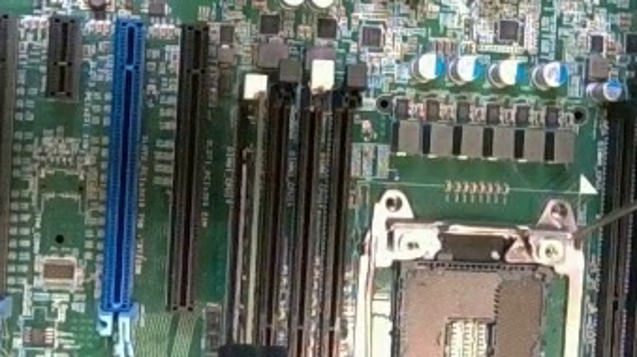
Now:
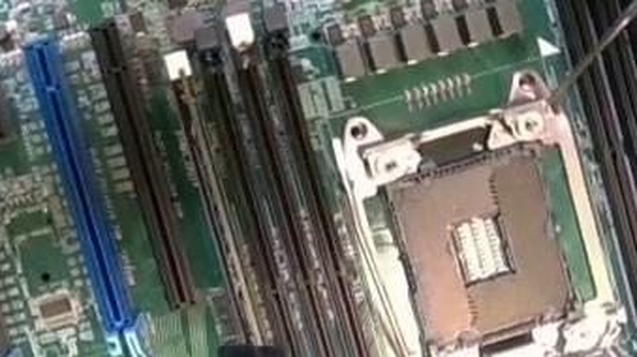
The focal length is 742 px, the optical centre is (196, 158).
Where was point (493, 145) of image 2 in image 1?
[510, 258]
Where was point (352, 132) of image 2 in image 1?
[387, 202]
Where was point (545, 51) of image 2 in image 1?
[584, 189]
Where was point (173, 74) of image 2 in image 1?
[249, 93]
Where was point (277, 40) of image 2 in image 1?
[350, 95]
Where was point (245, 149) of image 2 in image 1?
[285, 184]
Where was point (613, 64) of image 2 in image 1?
out of view
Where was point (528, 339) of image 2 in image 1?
out of view
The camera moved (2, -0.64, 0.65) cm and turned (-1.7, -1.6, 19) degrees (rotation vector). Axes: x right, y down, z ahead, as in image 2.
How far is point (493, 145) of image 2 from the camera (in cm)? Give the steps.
Match in image 1: (510, 258)
Lens distortion: small
Corrected for the turn = (510, 258) rotated by (1.7, 1.6, -19) degrees = (546, 125)
Disparity in x = 546 - 493 = 53 px
Pixels from centre = 546 - 196 = 350 px
Depth = (focal length * move right - pixels from centre * move ahead) / disparity = (742 * 2 - 350 * 0.65) / 53 = (1484 - 227.5) / 53 = 1256.5 / 53 = 23.7 cm
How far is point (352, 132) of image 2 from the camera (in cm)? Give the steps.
Match in image 1: (387, 202)
Lens distortion: small
Corrected for the turn = (387, 202) rotated by (1.7, 1.6, -19) degrees = (409, 112)
Disparity in x = 409 - 352 = 57 px
Pixels from centre = 409 - 196 = 213 px
Depth = (focal length * move right - pixels from centre * move ahead) / disparity = (742 * 2 - 213 * 0.65) / 57 = (1484 - 138.45) / 57 = 1345.55 / 57 = 23.6 cm
